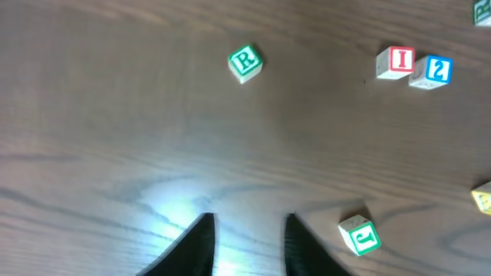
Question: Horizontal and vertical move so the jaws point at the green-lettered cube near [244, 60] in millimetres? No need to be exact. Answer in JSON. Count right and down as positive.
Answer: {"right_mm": -3, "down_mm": -28}

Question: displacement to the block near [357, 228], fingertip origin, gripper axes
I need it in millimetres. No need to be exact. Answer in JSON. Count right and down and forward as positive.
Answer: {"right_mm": 123, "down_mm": 141, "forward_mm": 134}

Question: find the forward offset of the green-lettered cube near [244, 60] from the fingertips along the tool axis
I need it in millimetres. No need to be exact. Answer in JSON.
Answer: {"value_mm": 221}

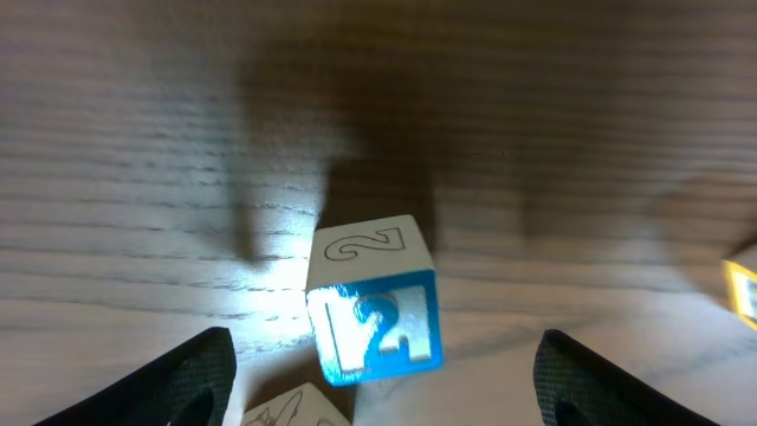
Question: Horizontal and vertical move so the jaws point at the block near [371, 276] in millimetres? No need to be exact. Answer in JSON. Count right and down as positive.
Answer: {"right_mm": -1, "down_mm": -23}

